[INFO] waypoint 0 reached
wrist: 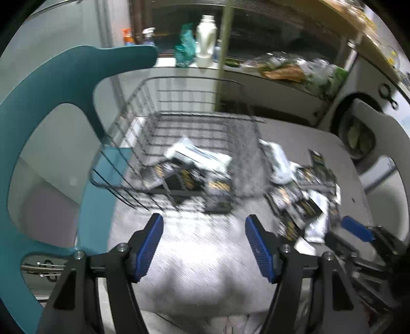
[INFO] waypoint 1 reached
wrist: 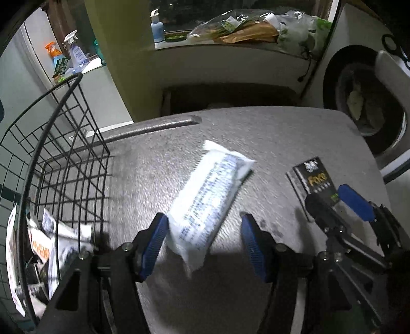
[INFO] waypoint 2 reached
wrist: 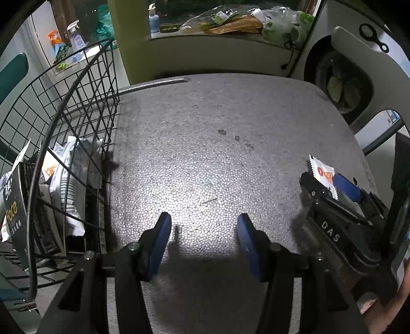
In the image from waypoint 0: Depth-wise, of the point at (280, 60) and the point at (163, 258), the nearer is the point at (163, 258).
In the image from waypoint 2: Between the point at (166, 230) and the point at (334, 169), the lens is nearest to the point at (166, 230).
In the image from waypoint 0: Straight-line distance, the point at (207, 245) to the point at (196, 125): 286 millimetres.
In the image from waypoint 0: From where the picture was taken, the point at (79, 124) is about 551 millimetres away.
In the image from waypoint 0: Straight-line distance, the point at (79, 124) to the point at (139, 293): 748 millimetres.
